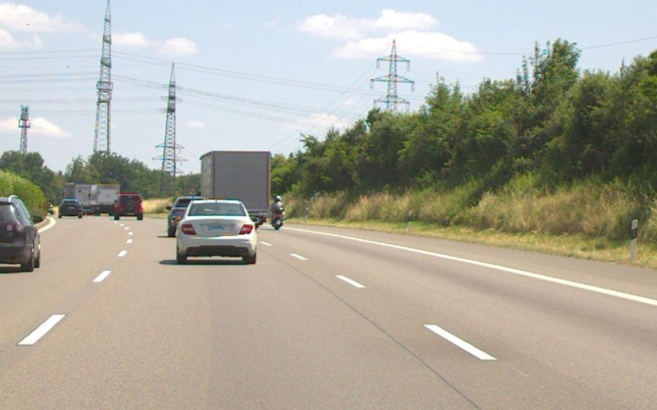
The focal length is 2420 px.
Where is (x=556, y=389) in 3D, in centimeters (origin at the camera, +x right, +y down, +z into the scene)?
(181, 145, 1918)

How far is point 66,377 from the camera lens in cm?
2001

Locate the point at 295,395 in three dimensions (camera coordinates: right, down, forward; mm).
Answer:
(-250, 1435, 18367)

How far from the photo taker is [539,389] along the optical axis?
19170 millimetres

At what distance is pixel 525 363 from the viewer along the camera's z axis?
73.3ft

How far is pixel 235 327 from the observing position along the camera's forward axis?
27656 millimetres

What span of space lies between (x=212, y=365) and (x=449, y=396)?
11.9 feet

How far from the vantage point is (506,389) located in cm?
1910

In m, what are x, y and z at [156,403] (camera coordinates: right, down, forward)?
(-1.25, 1.44, 17.67)

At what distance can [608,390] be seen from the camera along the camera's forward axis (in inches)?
757

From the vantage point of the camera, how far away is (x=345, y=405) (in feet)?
58.2

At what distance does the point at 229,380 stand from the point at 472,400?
2410 mm

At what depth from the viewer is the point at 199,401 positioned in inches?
706

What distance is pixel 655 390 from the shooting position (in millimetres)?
19224
